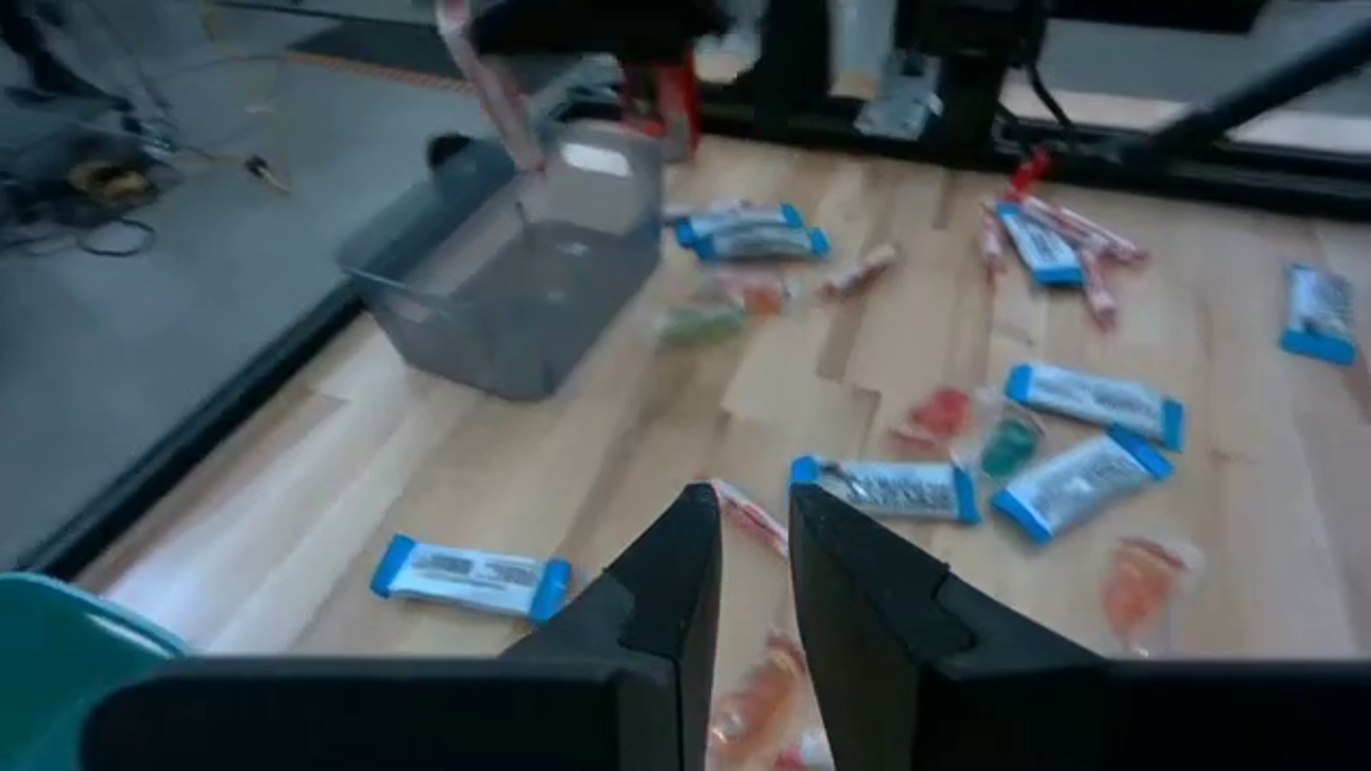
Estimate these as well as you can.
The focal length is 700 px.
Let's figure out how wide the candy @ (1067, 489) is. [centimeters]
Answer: Approximately 3.4 cm.
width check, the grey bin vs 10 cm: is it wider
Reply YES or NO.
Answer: YES.
